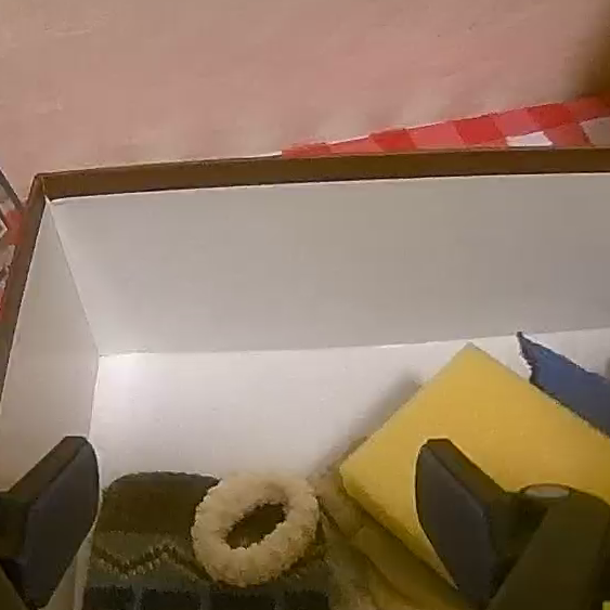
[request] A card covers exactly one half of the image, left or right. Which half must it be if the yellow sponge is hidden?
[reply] Right.
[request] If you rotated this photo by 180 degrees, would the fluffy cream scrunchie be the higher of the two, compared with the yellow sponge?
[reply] Yes.
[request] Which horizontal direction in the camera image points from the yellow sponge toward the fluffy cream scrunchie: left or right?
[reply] Left.
